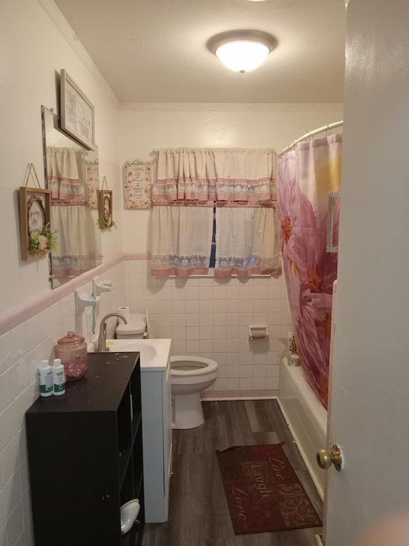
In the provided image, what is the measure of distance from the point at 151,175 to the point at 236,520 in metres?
2.49

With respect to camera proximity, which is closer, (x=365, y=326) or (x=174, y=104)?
(x=365, y=326)

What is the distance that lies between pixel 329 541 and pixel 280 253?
2.44 meters

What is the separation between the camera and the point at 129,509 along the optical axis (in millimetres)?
1579

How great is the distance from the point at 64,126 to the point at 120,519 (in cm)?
159

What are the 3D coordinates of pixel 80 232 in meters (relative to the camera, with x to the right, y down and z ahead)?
(-0.64, -0.21, 2.08)

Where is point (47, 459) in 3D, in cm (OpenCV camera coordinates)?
(-54, 64, 138)

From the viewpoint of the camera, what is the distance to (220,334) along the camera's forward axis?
3.50 meters

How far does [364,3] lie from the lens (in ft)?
2.92

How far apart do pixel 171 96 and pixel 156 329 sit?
73.9 inches

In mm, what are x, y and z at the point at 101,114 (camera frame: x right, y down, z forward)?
(-678, -1048, 2672)

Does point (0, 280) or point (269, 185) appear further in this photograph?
point (269, 185)

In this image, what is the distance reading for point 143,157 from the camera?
10.8ft

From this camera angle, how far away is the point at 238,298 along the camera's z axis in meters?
3.47

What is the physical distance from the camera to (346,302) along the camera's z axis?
39.7 inches

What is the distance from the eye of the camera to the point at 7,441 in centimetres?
125

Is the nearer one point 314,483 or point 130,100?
point 314,483

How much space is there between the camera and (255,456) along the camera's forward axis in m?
2.72

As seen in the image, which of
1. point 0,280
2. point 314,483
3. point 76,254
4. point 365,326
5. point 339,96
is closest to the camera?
point 365,326

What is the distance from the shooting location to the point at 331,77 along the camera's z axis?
8.77 ft

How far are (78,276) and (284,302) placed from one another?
198 cm

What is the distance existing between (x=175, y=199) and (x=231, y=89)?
0.92 m

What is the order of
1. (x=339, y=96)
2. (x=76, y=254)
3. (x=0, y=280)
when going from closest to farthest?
(x=0, y=280) < (x=76, y=254) < (x=339, y=96)
